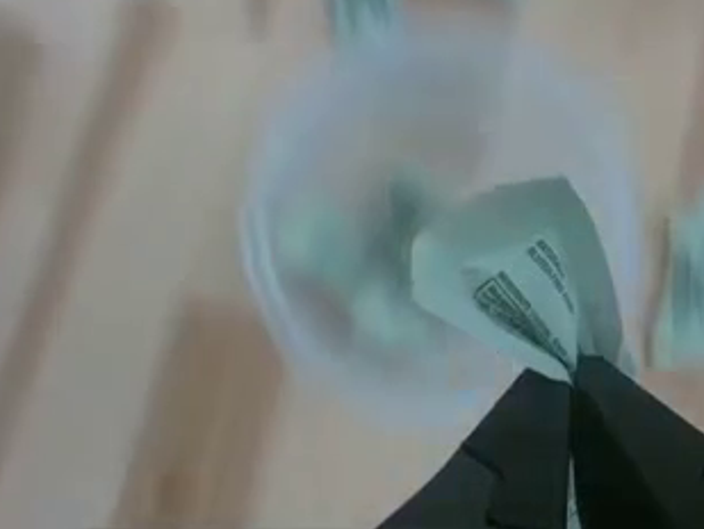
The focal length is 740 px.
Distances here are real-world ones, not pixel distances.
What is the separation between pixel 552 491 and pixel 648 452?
0.52 inches

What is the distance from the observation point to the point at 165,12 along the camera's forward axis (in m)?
0.271

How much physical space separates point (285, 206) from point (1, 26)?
105mm

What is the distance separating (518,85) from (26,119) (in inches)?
6.87

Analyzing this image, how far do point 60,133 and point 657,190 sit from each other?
0.226 metres

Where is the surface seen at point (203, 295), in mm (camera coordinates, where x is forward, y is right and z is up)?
(264, -48, -10)

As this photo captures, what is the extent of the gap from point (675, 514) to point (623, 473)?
0.039 feet

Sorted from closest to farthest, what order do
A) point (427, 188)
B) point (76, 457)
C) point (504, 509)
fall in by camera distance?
point (504, 509), point (76, 457), point (427, 188)

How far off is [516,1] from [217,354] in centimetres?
18.1

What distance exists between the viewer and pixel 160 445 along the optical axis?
0.846ft

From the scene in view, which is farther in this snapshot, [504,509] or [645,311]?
[645,311]

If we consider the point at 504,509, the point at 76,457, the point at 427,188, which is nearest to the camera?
the point at 504,509

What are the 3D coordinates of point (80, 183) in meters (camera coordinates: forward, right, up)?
(0.262, -0.086, 0.026)

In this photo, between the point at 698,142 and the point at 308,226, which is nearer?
the point at 308,226

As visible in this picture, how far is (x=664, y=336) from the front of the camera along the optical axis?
294 millimetres

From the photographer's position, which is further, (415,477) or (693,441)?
(415,477)

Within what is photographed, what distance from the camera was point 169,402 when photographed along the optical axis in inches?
10.22

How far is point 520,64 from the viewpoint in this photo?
0.962 ft

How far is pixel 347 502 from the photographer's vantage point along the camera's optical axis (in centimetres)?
26.7

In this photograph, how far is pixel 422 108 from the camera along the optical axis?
284 millimetres

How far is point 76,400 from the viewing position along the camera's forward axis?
0.255 metres

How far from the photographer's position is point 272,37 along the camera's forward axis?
0.277m

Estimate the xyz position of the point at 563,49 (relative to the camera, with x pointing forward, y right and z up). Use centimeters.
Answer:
(29.8, 8.8, 9.0)
